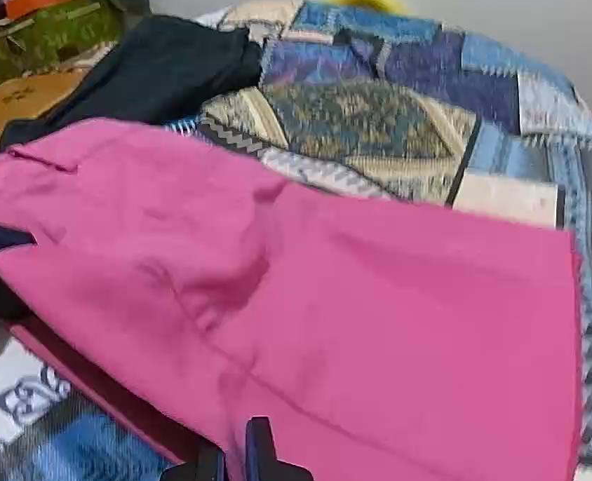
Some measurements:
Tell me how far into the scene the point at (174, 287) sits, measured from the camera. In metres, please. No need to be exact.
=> Approximately 0.15 meters.
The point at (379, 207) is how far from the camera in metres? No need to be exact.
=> Looks like 0.29 meters.
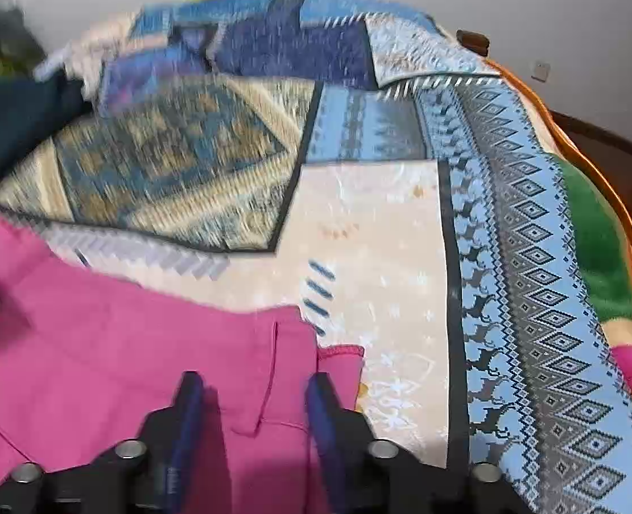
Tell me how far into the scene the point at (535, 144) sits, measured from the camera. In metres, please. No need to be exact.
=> Approximately 0.21 meters.
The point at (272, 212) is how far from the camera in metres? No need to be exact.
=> Looks like 0.21 meters.
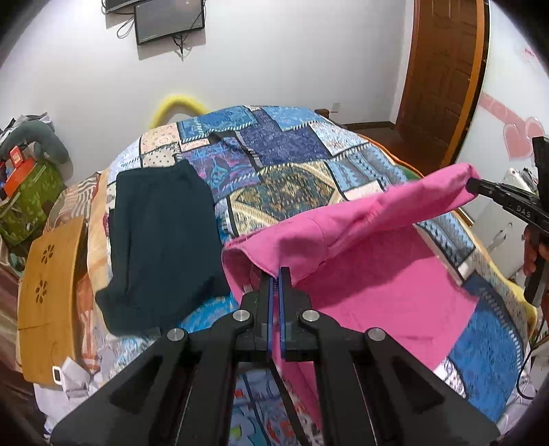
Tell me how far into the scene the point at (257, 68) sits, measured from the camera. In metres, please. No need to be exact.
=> Approximately 1.14 meters.
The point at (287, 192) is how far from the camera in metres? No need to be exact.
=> Looks like 0.39 meters.
